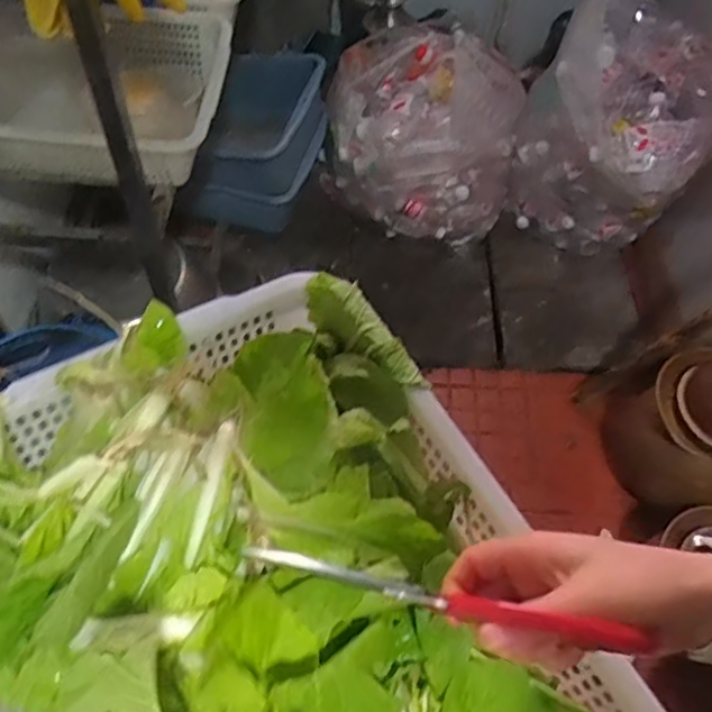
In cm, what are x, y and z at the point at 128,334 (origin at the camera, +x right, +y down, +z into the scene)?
(-17.1, -1.6, 51.8)

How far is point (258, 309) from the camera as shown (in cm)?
58.9

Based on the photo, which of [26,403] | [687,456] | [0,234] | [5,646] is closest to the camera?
[5,646]

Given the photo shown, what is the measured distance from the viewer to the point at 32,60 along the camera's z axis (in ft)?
3.806

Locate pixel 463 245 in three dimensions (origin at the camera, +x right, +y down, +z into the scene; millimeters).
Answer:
(297, -306, 1905)

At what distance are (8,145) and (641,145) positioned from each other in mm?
1223

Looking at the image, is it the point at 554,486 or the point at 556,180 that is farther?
the point at 556,180

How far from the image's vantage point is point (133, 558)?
465mm

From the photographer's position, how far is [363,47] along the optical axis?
5.499ft

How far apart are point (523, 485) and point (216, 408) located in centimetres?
114.8

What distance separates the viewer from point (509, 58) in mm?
2050

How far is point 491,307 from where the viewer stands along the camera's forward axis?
1.863 metres

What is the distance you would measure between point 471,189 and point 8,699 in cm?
157.8

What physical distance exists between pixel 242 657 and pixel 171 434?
15.8 cm

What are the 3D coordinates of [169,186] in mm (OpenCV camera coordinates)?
(-308, -278, 1133)

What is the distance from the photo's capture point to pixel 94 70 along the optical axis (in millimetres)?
816

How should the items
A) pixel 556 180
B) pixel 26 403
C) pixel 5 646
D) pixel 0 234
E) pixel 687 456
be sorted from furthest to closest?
pixel 556 180, pixel 687 456, pixel 0 234, pixel 26 403, pixel 5 646

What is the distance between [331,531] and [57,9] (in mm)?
659

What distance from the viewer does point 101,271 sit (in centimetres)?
142.4

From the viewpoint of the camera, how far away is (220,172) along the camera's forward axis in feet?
5.221

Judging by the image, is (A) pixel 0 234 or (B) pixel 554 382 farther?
(B) pixel 554 382

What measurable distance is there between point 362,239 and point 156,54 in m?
0.858

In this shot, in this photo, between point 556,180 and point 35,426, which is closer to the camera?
point 35,426
